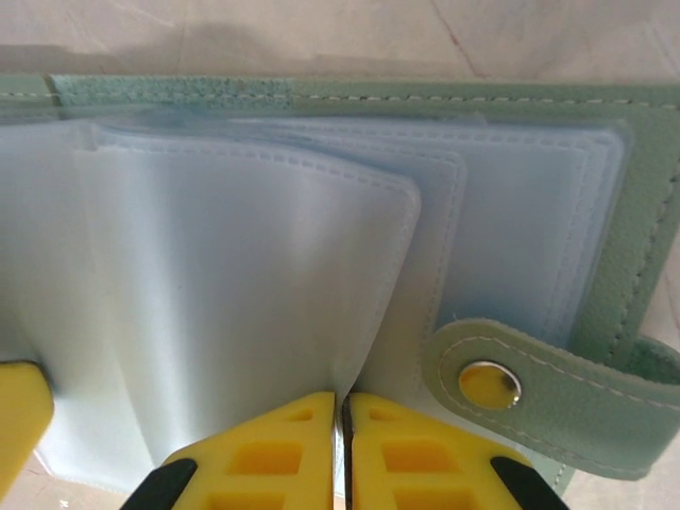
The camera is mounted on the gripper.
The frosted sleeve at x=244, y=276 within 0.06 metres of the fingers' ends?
yes
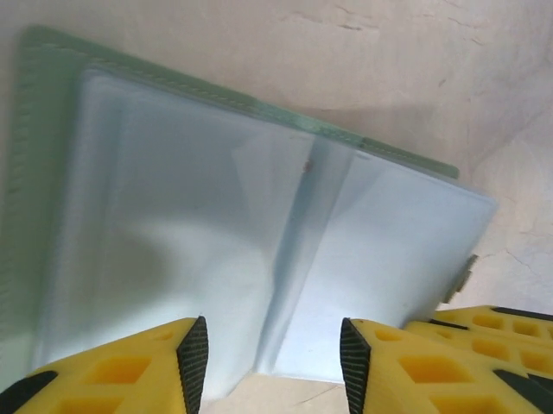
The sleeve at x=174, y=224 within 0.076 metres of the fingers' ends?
yes
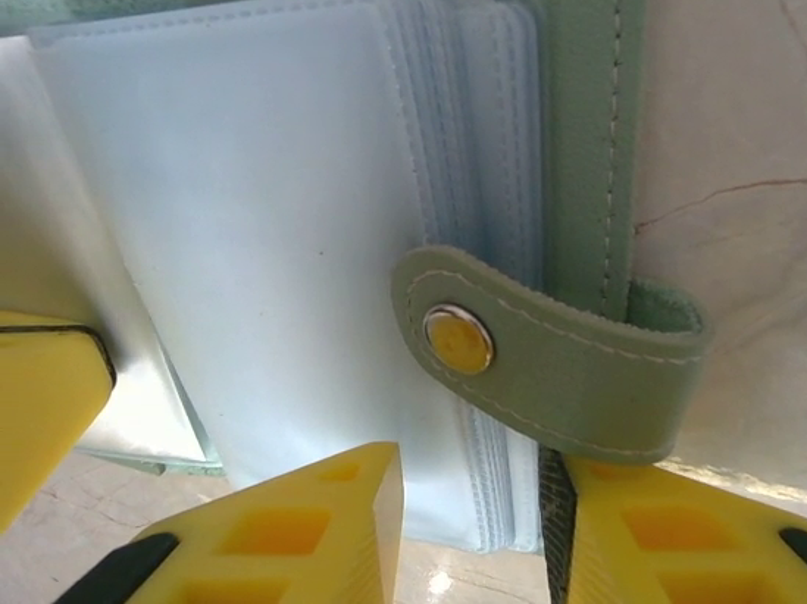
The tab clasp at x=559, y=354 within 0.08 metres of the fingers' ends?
yes
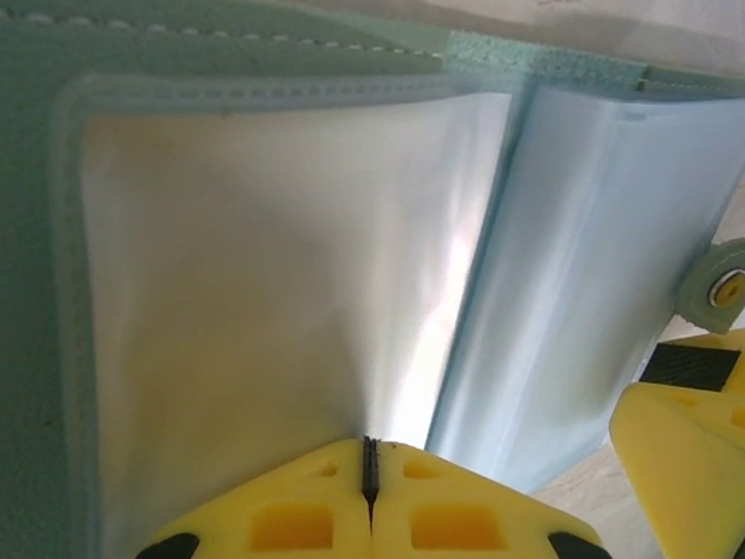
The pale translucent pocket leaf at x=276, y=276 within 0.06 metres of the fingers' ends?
yes
